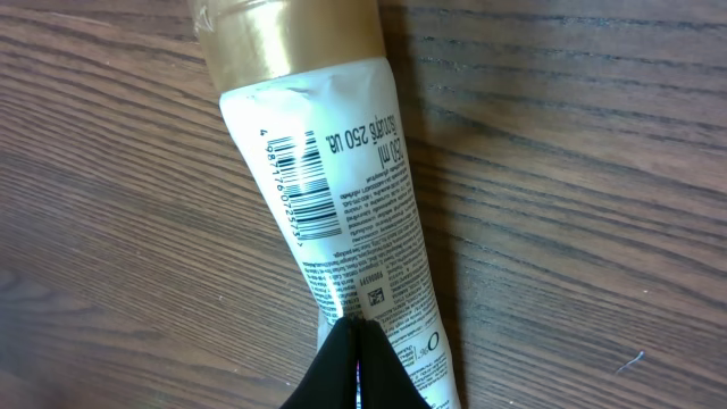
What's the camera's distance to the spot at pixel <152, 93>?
About 151 mm from the camera.
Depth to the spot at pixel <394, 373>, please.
The spot at pixel <394, 373> sits about 64 mm away.
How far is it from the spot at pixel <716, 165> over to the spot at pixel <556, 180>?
About 40 mm, straight-line.
